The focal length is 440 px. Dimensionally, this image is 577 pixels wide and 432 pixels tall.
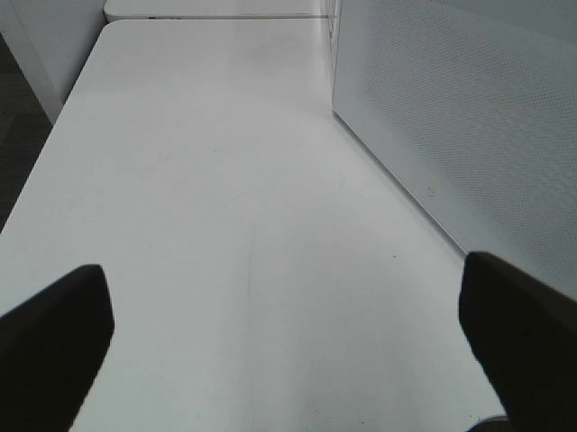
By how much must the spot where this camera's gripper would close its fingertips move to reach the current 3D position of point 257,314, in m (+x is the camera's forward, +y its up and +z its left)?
(0.263, -0.070, 0.025)

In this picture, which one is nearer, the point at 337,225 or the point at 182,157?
the point at 337,225

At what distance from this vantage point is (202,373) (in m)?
0.353

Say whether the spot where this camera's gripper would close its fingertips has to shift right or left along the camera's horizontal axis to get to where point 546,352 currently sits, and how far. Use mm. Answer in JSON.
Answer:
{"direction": "right", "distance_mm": 51}

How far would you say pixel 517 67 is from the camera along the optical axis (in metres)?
0.289

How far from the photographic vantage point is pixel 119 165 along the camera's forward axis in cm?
49.8

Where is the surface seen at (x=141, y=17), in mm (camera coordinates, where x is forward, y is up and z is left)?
(698, 279, 227)

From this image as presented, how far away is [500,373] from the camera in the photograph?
10.5 cm

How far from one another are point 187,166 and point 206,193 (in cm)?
4.7

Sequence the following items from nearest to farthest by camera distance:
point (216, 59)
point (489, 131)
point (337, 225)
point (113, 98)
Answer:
point (489, 131)
point (337, 225)
point (113, 98)
point (216, 59)

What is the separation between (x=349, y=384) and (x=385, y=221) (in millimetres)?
164

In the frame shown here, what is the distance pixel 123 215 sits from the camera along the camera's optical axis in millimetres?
453

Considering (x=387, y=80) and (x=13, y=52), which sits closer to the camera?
(x=387, y=80)

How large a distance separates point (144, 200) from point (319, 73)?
29.2 cm

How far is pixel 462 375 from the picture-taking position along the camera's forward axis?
13.82 inches

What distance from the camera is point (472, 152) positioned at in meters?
0.352

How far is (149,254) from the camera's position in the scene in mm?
423

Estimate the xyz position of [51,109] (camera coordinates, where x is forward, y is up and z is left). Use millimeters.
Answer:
(579, 112, 303)

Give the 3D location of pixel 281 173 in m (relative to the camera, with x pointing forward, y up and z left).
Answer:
(0.488, 0.025, 0.006)

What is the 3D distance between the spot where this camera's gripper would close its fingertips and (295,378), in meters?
0.254

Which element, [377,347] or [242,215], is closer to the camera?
[377,347]

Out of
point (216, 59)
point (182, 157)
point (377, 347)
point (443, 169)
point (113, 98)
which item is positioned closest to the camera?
point (377, 347)

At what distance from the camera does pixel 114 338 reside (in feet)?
1.216

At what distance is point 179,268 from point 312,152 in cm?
19.8

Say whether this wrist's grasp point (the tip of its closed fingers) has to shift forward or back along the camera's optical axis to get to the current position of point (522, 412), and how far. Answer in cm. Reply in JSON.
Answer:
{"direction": "back", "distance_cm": 2.3}

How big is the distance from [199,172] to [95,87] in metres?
0.217

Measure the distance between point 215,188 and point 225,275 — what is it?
0.352ft
